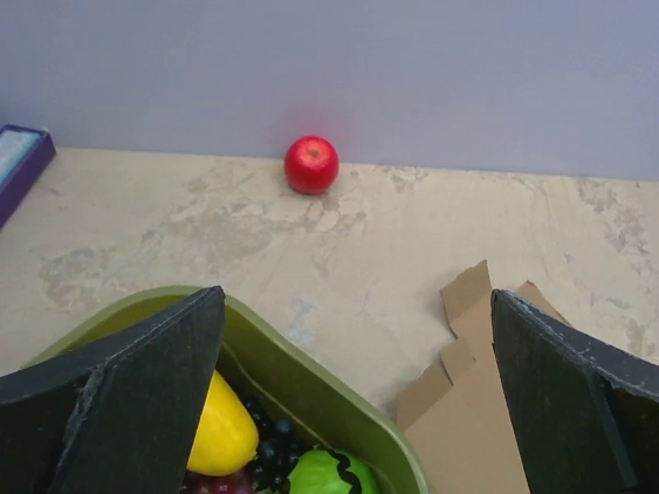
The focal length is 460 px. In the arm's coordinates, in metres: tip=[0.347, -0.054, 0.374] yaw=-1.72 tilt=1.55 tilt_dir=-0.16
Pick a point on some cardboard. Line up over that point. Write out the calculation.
Cardboard: at (452, 411)
Going straight down, the gripper lands at: (291, 470)
Offset right in the image ≈ 0.177 m
Offset up in the image ≈ 0.089 m
Image right, in the arm's axes = (cos(yaw), sin(yaw)) = (cos(-1.72), sin(-1.72)) = (-0.149, -0.989)
Image up, in the arm's axes = (-sin(yaw), cos(yaw)) = (0.989, -0.149)
Move = offset right * image right + offset up * image up = 0.177 * (-0.149, -0.989) + 0.089 * (0.989, -0.149) = (0.062, -0.188) m
Target = tip + move = (0.347, -0.054) + (0.062, -0.188) = (0.409, -0.242) m
Distance to move = sqrt(0.062^2 + (-0.188)^2) = 0.198 m
Lined up to begin with (within 0.02 m)? 0.198 >= 0.02, so no
